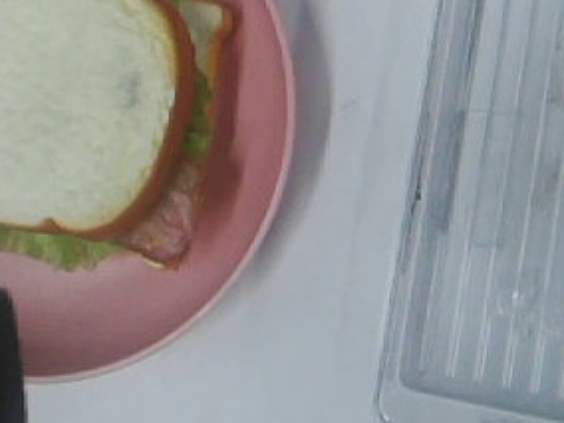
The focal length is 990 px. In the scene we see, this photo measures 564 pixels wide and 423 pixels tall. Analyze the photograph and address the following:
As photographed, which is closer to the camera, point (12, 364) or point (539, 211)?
point (12, 364)

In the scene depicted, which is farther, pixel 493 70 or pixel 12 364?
pixel 493 70

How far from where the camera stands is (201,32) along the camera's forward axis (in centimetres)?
39.3

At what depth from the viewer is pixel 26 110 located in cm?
37.2

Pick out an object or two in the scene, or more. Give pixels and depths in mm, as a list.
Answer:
- plate (247, 245): 389 mm

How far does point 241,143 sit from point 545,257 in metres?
0.131

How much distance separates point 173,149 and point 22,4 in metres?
0.079

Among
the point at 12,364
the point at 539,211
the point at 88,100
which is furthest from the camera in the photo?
the point at 539,211

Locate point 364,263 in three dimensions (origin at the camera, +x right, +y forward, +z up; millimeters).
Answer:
(34, 413, -21)

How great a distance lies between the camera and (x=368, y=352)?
16.26 inches

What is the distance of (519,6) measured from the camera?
0.400 metres

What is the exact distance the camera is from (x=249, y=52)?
40.3 centimetres

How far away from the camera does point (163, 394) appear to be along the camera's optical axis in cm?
42.4

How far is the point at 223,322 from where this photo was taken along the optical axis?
42.1 centimetres

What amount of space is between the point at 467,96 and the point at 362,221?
0.221 feet

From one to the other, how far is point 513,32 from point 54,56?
0.602 feet

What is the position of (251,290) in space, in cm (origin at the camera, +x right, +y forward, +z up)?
(-1.3, 41.9, -3.2)

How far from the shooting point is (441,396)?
0.409 m
